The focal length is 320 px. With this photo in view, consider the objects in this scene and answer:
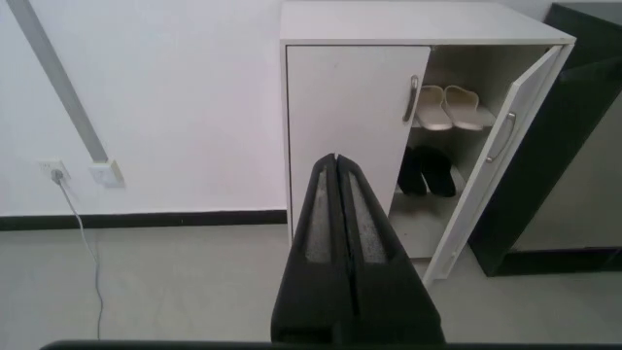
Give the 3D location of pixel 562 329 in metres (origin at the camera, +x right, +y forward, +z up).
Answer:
(0.744, 0.936, -0.446)

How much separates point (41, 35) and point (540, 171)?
1.207m

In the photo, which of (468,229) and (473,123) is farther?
(468,229)

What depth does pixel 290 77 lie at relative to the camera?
20.64 inches

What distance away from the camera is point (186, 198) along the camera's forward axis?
41.84 inches

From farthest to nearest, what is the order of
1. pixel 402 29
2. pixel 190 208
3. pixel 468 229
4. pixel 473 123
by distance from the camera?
pixel 190 208
pixel 468 229
pixel 473 123
pixel 402 29

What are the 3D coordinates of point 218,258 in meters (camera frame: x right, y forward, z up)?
(-0.305, 1.054, -0.264)

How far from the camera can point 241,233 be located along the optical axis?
1.121 meters

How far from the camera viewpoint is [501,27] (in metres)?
0.566

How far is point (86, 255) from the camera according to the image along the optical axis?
1052mm

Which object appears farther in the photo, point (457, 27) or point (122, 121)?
point (122, 121)

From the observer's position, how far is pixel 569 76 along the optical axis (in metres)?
0.699

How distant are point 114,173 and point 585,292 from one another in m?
1.527

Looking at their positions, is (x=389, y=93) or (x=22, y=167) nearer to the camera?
(x=389, y=93)

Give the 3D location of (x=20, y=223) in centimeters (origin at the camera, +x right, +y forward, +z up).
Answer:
(-99.5, 108.9, -15.4)

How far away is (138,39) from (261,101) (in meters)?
0.315

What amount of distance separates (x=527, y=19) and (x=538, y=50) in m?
0.074

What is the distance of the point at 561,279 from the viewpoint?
3.436 ft

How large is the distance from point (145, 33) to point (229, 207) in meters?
0.579

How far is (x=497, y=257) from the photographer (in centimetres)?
96.2

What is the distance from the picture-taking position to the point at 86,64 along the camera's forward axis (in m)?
0.761

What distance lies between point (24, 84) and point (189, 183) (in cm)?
46.7

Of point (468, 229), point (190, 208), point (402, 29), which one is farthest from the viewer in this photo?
point (190, 208)
